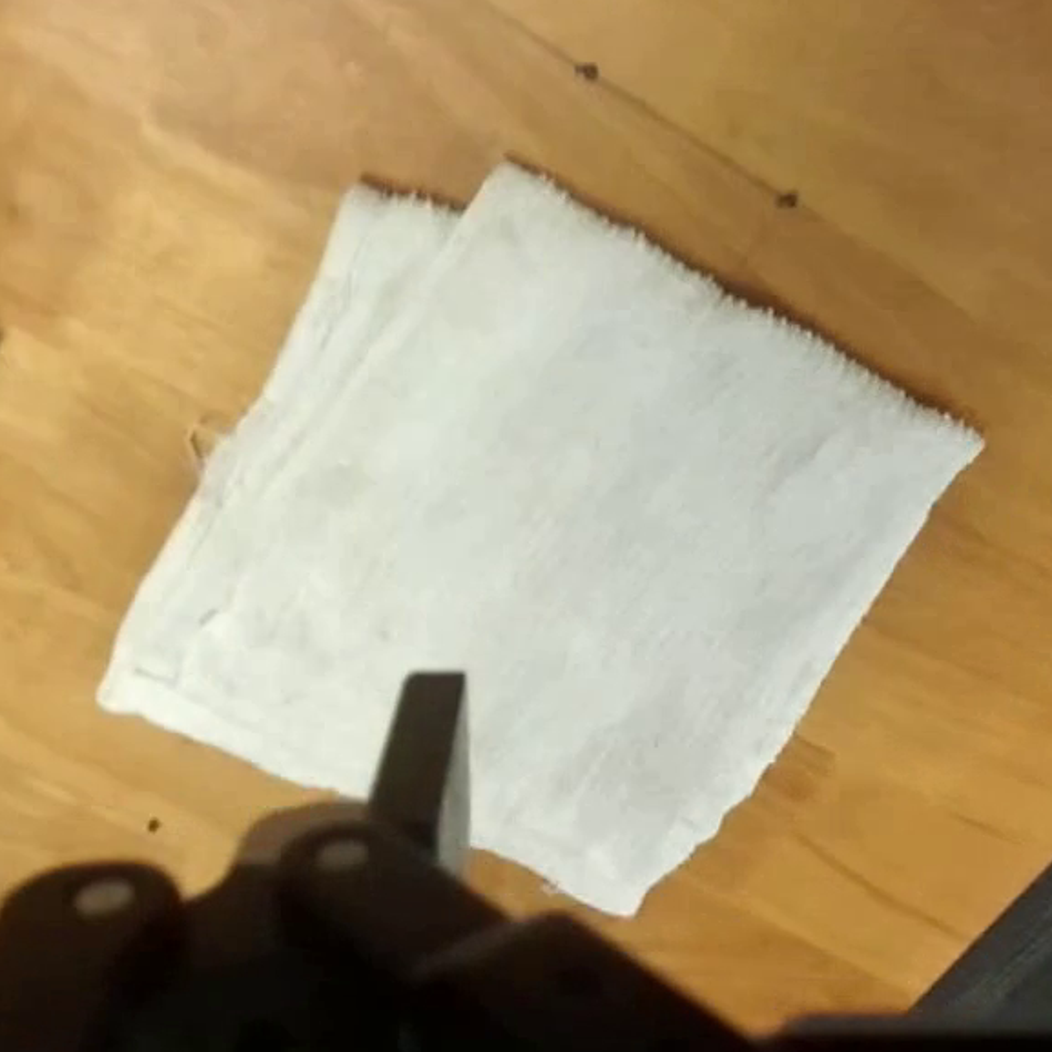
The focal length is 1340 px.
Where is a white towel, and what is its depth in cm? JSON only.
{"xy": [567, 489], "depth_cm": 42.9}
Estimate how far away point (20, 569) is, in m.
0.44
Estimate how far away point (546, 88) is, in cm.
37.5
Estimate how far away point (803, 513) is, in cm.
43.3
